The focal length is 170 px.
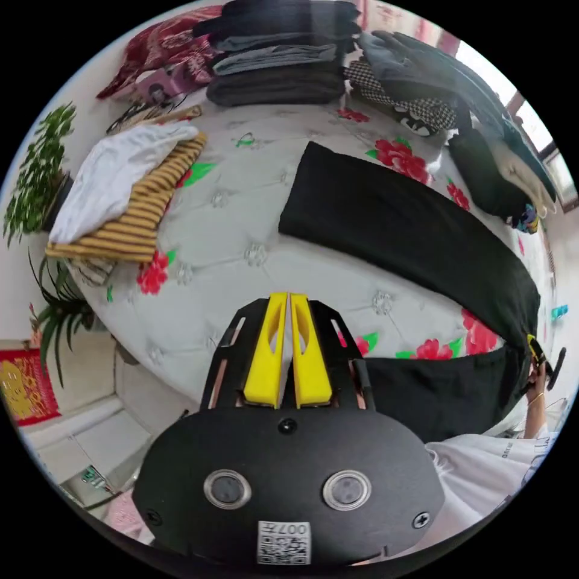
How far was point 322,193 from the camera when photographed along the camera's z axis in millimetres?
224

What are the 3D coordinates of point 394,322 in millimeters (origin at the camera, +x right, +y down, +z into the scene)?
(149, 42, 215)

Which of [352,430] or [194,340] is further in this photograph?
[194,340]

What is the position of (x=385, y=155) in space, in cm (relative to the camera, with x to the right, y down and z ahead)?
(18.9, -27.5, 24.0)

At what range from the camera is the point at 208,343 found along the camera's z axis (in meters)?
0.212

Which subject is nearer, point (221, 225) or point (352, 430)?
point (352, 430)

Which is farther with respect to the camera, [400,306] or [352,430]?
[400,306]

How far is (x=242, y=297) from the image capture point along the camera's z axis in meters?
0.221

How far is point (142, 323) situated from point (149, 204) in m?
0.194

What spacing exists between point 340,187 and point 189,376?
0.365 meters

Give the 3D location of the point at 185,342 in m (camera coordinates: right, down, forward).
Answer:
(-0.153, 0.071, 0.212)

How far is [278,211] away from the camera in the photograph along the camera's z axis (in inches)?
9.10

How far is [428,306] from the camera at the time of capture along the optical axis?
8.46 inches

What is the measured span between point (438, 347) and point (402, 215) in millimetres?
226

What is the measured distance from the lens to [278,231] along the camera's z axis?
22.7cm

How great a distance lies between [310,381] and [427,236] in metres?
0.304

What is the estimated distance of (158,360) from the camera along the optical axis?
0.685ft

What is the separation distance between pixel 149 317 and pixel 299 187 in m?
0.312

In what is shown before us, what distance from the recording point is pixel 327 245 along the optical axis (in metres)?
0.222

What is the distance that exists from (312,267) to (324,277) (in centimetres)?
2.1

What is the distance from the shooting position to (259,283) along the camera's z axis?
0.731 ft
